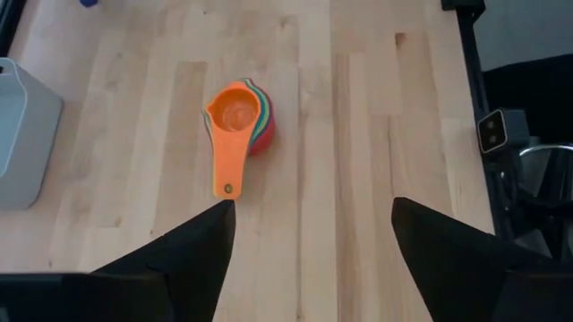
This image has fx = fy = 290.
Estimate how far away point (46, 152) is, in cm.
41.1
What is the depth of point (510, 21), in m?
1.276
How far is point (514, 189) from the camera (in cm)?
33.4
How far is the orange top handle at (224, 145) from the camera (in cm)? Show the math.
True size ~ 13.2 cm
Edge pixels: (214, 190), (240, 81)
Size in pixels = sqrt((240 - 214)**2 + (190 - 81)**2) = 112 px
Distance from the camera = focal length * true size / size in pixels = 290 * 13.2 / 112 = 34.2 cm
